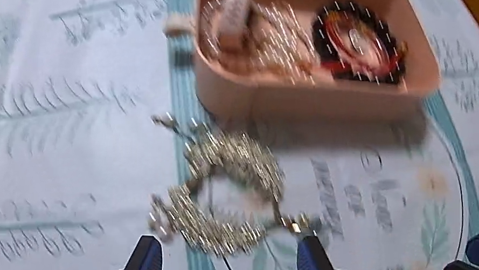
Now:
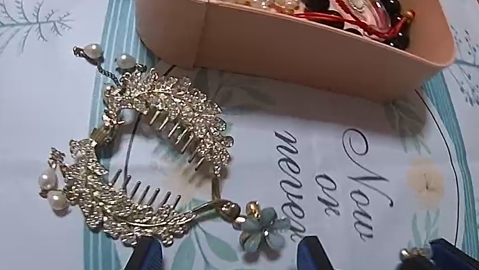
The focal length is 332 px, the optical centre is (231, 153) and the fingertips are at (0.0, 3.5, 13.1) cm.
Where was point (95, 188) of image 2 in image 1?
[191, 220]
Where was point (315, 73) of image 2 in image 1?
[334, 114]
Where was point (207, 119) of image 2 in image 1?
[263, 159]
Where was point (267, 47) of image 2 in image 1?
[298, 103]
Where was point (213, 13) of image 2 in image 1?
[260, 91]
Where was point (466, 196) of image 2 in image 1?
[468, 186]
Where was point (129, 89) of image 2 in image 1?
[204, 146]
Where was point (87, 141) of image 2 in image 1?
[180, 187]
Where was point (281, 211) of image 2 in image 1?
[323, 217]
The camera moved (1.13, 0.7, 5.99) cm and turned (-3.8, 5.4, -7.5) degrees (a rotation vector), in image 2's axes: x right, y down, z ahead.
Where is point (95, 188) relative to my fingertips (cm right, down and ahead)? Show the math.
In image 1: (191, 220)
Lens distortion: too large to triangulate
Depth by eye ≈ 12.8 cm
Right of the camera ≈ -5.6 cm
Down from the camera ≈ 1.5 cm
From the fingertips = (right, down, depth) - fingertips = (-5.6, 1.5, 12.8) - (0.0, 3.5, 13.1) = (-5.6, -2.0, -0.3) cm
Between the fingers? no
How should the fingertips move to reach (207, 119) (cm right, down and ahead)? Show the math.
In image 1: (263, 159)
Lens distortion: small
Without the rotation = (263, 159) rotated by (3.8, -5.4, 7.5) degrees = (232, 139)
Disparity in x = 232 - 207 = 25 px
Pixels from centre = 232 - 231 = 1 px
Depth = (focal length · move right - pixels from centre · move ahead) / disparity = (332 · 1.13 - 1 · 5.99) / 25 = (375.16 - 5.99) / 25 = 369.17 / 25 = 14.8 cm
Right of the camera = (x - centre x) · depth / focal length = (207 - 231) · 14.8 / 332 = -1.1 cm
Down from the camera = (y - centre y) · depth / focal length = (119 - 153) · 14.8 / 332 = -1.5 cm
From the fingertips = (right, down, depth) - fingertips = (-1.1, -1.5, 14.8) - (0.0, 3.5, 13.1) = (-1.1, -5.0, 1.7) cm
Between the fingers? no
